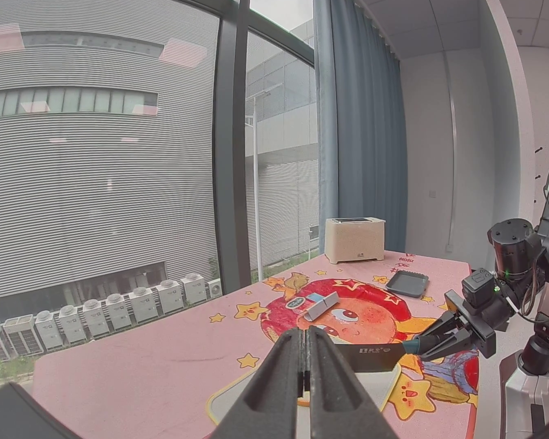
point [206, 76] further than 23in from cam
Yes
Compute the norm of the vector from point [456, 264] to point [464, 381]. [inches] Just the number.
24.3
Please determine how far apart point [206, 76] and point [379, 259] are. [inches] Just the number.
44.2
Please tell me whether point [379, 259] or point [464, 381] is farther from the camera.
point [379, 259]
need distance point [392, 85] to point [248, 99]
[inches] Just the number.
81.3
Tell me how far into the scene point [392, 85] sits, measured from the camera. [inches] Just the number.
80.9
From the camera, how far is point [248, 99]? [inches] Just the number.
40.5
